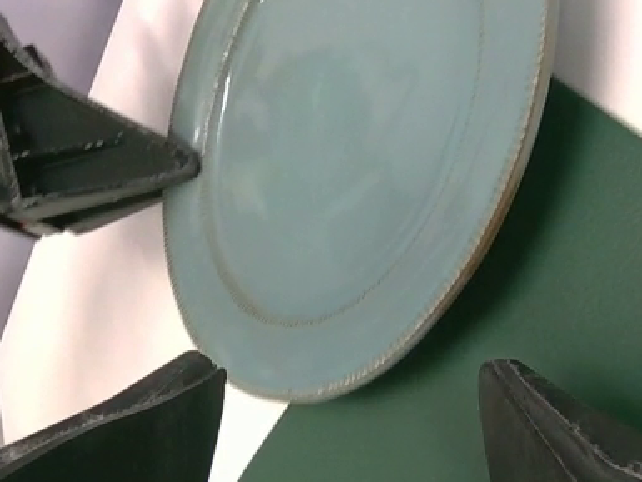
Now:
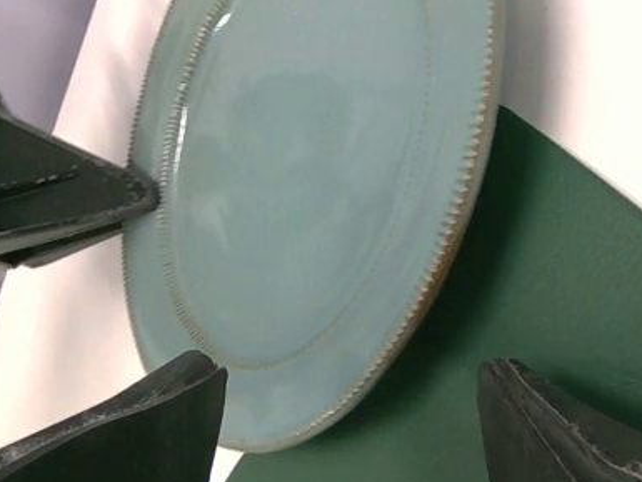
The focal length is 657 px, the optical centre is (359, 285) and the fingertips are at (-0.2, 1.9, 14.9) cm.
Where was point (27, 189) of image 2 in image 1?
[75, 154]
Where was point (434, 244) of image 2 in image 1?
[480, 215]
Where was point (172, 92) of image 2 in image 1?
[214, 64]
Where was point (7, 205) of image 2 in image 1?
[56, 170]
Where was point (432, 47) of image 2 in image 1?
[487, 18]
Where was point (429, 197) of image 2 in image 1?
[476, 168]
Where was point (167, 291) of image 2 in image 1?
[208, 255]
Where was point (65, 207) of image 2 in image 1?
[111, 172]
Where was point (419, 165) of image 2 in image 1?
[467, 137]
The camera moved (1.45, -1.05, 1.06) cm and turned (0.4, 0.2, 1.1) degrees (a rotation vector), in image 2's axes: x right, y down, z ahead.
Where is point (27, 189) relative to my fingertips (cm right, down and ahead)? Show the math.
Match in image 1: (75, 154)
Lens distortion: small
Corrected for the turn = (75, 154) rotated by (-0.4, -0.2, -1.1) degrees = (70, 164)
Disparity in x = 70 − 27 = 43 px
Pixels from centre = 70 − 359 = -289 px
Depth = (focal length × move right − pixels from centre × move ahead) ÷ disparity = (657 × 1.45 − (-289) × 1.06) ÷ 43 = (952.65 − (-306.34)) ÷ 43 = 1258.99 ÷ 43 = 29.3 cm
Right of the camera = (x − centre x) × depth ÷ focal length = (27 − 359) × 29.3 ÷ 657 = -14.8 cm
Down from the camera = (y − centre y) × depth ÷ focal length = (189 − 285) × 29.3 ÷ 657 = -4.3 cm
Offset = (right, down, depth) − fingertips = (-14.8, -4.3, 29.3) − (-0.2, 1.9, 14.9) = (-14.6, -6.2, 14.4) cm
Would the fingertips close on that exact spot? no
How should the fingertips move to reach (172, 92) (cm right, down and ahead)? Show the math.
Match in image 1: (214, 64)
Lens distortion: small
Corrected for the turn = (214, 64) rotated by (-0.4, -0.2, -1.1) degrees = (208, 72)
Disparity in x = 208 − 172 = 36 px
Pixels from centre = 208 − 359 = -151 px
Depth = (focal length × move right − pixels from centre × move ahead) ÷ disparity = (657 × 1.45 − (-151) × 1.06) ÷ 36 = (952.65 − (-160.06)) ÷ 36 = 1112.71 ÷ 36 = 30.9 cm
Right of the camera = (x − centre x) × depth ÷ focal length = (172 − 359) × 30.9 ÷ 657 = -8.8 cm
Down from the camera = (y − centre y) × depth ÷ focal length = (92 − 285) × 30.9 ÷ 657 = -9.1 cm
Offset = (right, down, depth) − fingertips = (-8.8, -9.1, 30.9) − (-0.2, 1.9, 14.9) = (-8.6, -11.0, 16.0) cm
Would the fingertips close on that exact spot? no
